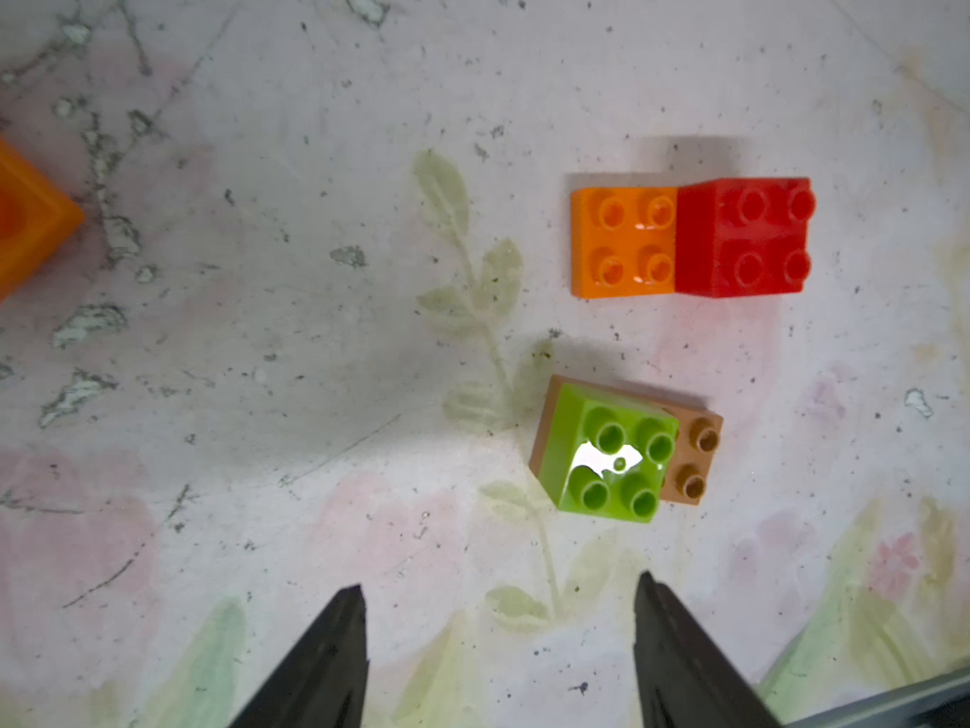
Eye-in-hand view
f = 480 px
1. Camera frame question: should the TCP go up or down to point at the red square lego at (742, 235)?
up
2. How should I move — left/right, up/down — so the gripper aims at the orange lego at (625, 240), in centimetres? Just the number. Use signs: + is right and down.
+3.8, -4.8
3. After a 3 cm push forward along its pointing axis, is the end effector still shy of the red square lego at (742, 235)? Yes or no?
Yes.
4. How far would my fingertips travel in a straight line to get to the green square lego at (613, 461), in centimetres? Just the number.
5.7
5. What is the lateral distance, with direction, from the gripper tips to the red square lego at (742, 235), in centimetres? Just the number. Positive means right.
+6.9
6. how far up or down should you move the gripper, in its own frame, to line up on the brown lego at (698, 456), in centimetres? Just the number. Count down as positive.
+2.1
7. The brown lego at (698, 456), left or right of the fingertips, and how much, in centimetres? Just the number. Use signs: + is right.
+6.9
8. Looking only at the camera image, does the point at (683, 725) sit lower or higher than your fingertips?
Lower.
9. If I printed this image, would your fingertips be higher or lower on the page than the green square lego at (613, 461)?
Lower.
